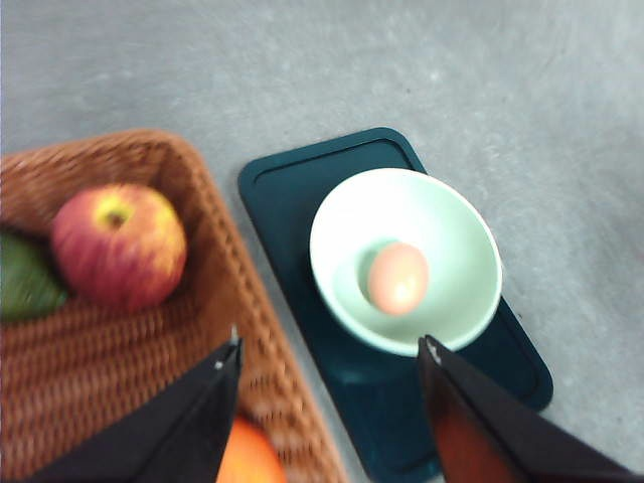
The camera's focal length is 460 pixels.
To keep the egg located at (398,272) from colliding with the green fruit located at (32,292), which sideways direction in the image should it not be moved, right or left?
Answer:
left
Starting above the egg located at (398,272), does the gripper need to move left in the image to reach the apple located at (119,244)?
Answer:
yes
